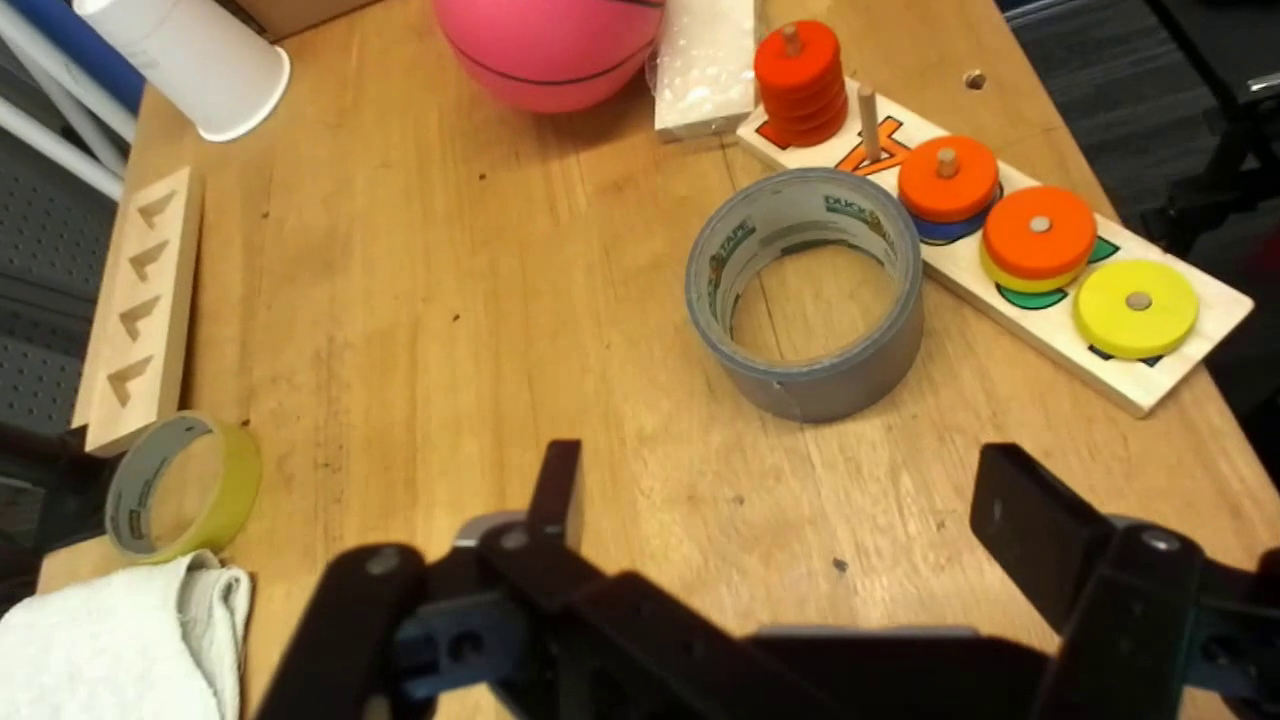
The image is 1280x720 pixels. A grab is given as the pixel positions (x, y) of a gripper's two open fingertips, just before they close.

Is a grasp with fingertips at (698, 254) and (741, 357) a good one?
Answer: No

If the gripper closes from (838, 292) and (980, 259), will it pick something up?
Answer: Yes

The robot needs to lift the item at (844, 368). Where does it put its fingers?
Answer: [[867, 284], [946, 256]]

